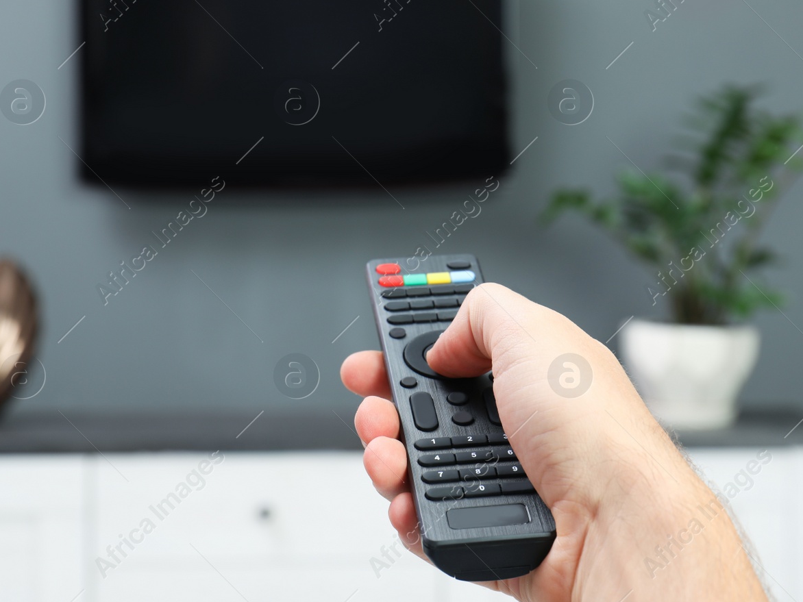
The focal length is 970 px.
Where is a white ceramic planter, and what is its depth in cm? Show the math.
Position in the image: (689, 369)
Opposite edges: (620, 357), (745, 380)
Span in pixels = sqrt((745 - 620)^2 + (380 - 357)^2) = 127 px
Physical span ≈ 20.4 cm
Distance = focal length * physical span / span in pixels = 970 * 20.4 / 127 = 155.8 cm
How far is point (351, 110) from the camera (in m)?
1.751
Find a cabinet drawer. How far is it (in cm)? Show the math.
Position in the image: (239, 507)
Opposite edges: (96, 505), (386, 509)
Span in pixels = sqrt((386 - 96)^2 + (509 - 505)^2) = 290 px
Physical span ≈ 43.6 cm
Distance = focal length * physical span / span in pixels = 970 * 43.6 / 290 = 145.8 cm
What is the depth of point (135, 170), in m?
1.744
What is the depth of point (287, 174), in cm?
175.5
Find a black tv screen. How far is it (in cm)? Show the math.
Position in the image: (292, 49)
Opposite edges: (82, 49), (506, 46)
Span in pixels = sqrt((506 - 82)^2 + (49 - 46)^2) = 424 px
Physical span ≈ 76.6 cm
Distance = focal length * physical span / span in pixels = 970 * 76.6 / 424 = 175.2 cm
